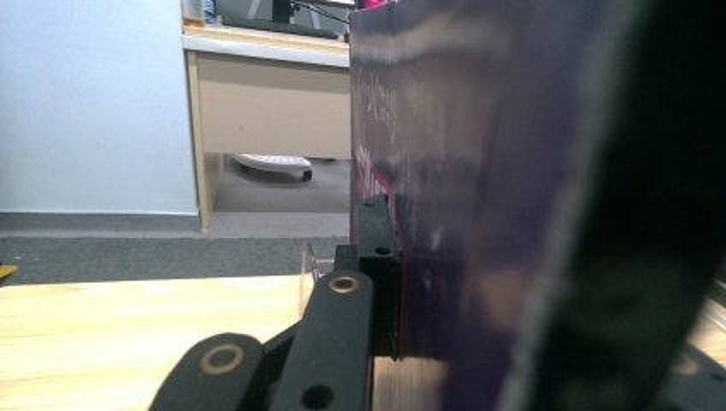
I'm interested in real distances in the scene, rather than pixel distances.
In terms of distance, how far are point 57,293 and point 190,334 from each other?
0.437 feet

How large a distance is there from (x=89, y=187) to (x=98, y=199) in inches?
2.06

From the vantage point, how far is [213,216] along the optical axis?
155.4cm

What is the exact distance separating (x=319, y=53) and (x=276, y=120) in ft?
0.922

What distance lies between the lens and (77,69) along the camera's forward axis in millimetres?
1129

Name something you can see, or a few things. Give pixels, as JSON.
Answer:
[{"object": "glossy cover", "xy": [463, 190]}]

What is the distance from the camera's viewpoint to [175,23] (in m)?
1.122

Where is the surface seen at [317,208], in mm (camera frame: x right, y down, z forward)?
(-213, 10, 1735)

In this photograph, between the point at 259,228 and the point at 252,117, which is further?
the point at 259,228

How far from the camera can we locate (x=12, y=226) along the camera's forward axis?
1.309m

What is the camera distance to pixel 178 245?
137.0cm

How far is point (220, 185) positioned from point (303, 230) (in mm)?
536

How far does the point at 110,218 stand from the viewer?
4.514ft

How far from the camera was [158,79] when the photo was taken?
1.187m

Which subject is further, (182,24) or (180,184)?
(180,184)

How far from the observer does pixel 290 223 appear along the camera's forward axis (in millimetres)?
1585

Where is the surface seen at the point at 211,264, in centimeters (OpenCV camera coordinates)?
(-53.2, 20.6, 130.0)

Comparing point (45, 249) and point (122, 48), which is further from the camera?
point (45, 249)
